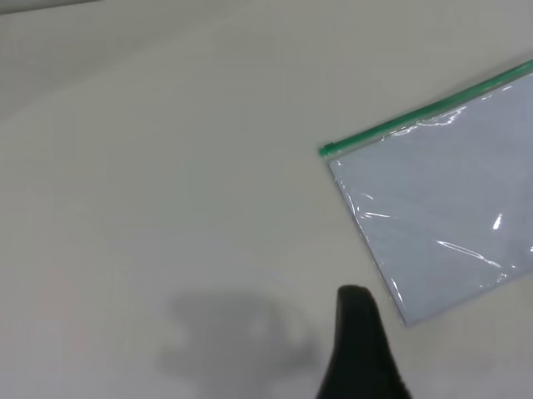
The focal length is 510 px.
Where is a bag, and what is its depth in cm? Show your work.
Position in the image: (440, 216)
Endpoints: (425, 106), (499, 284)
Apparent size = √((499 − 425)² + (284 − 106)²) = 193 px
Actual size ≈ 23.4 cm
Depth = focal length × actual size ÷ apparent size = 510 × 23.4 ÷ 193 = 61.8 cm
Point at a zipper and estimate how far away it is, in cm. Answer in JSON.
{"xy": [415, 115], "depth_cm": 64.1}
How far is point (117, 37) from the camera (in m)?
0.656
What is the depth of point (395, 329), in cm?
59.6
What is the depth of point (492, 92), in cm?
65.0
